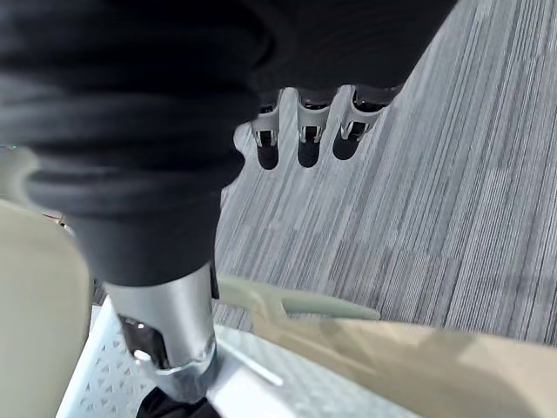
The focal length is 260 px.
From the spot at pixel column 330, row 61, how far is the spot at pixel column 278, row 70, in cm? 1.4
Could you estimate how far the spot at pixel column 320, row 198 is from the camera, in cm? 89.4
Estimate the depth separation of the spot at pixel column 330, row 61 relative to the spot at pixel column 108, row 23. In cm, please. 2.4
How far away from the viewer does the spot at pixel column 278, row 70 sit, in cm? 6.1
